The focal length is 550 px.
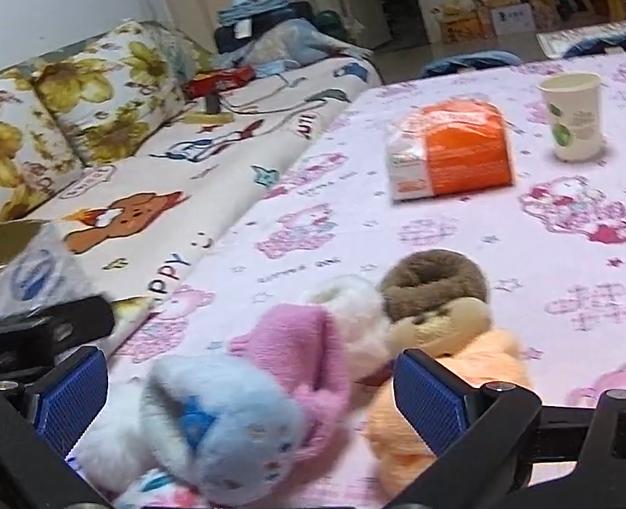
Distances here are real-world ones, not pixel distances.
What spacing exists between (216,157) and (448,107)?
750 mm

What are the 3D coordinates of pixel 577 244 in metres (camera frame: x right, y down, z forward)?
(0.188, -0.005, 0.364)

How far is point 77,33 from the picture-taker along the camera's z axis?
1.622 metres

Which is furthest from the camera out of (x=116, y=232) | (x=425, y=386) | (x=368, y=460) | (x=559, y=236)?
(x=116, y=232)

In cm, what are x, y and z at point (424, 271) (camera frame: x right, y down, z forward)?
(6.5, 1.0, 32.2)

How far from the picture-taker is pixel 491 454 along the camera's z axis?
0.073 meters

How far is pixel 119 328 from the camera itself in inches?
15.89

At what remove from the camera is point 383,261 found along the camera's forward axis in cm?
42.3

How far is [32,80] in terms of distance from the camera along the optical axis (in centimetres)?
122.3

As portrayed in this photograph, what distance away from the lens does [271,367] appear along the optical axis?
25.0cm

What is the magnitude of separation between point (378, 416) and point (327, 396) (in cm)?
4.6

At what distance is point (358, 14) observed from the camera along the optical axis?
13.111ft

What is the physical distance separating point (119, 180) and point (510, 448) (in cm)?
122.5

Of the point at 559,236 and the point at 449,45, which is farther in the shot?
the point at 449,45

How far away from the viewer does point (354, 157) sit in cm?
65.8

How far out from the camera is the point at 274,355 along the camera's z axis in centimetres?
25.2

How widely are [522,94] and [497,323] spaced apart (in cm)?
50.6

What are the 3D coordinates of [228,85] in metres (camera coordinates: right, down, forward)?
(-0.273, -0.556, 1.766)

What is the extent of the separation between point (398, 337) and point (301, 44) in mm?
1668

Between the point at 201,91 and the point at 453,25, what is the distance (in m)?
2.447

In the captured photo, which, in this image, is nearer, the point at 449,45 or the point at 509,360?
the point at 509,360

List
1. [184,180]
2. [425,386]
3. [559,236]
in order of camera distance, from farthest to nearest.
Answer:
1. [184,180]
2. [559,236]
3. [425,386]

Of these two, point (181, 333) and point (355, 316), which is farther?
point (181, 333)
